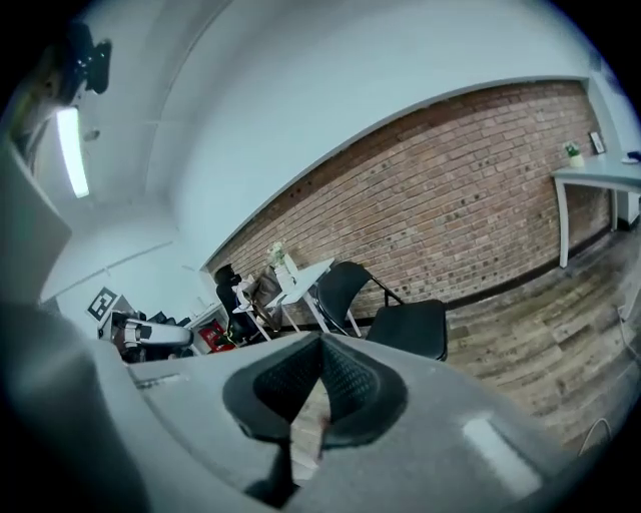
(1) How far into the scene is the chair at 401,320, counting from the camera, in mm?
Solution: 721 millimetres, roughly.
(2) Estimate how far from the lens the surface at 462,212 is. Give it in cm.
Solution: Its depth is about 75.7 centimetres.
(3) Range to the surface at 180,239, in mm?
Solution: Its depth is about 2190 millimetres.
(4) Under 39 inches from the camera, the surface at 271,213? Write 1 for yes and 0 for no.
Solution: 0
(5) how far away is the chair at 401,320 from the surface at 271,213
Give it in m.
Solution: Around 1.317 metres, point to point.
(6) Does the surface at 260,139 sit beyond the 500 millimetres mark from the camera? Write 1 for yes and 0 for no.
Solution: 1
